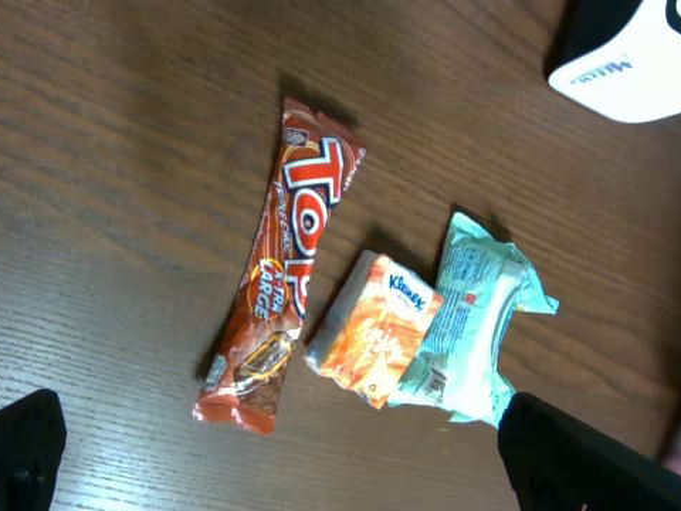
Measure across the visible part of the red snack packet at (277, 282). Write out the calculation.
Actual span ≈ 17.0 cm
Endpoints: (236, 423), (327, 117)
Span in the image = √((327 − 236)² + (423 − 117)²) = 319 px
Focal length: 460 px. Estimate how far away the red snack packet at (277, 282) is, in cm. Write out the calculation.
Distance from the camera = focal length × actual span ÷ span in the image = 460 × 17.0 ÷ 319 = 24.5 cm
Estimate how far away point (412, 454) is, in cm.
30.7
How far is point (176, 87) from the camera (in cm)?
23.2
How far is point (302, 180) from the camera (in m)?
0.226
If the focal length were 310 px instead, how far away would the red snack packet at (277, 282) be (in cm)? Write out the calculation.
Distance from the camera = focal length × actual span ÷ span in the image = 310 × 17.0 ÷ 319 = 16.5 cm
